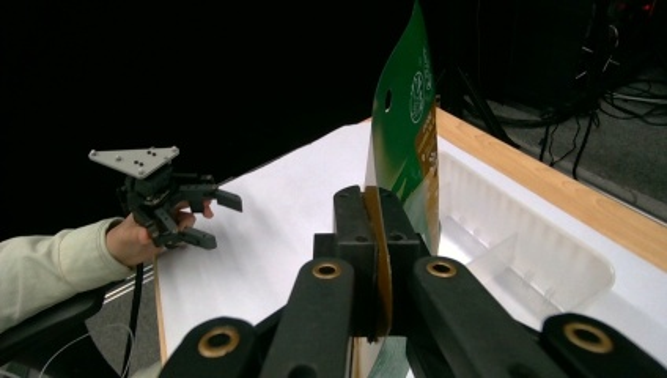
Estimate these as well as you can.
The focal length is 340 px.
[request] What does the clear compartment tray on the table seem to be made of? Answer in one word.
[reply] Plastic
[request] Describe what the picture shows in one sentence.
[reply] A black gripper holds a green and brown packet above a white-topped table with a clear tray on it, while a person's hand on the left holds another gripper-like device.
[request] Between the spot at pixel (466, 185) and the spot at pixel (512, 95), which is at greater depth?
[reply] The spot at pixel (512, 95)
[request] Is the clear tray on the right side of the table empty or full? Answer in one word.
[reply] Empty
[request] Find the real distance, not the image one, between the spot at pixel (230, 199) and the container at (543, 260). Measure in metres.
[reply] 0.365 metres
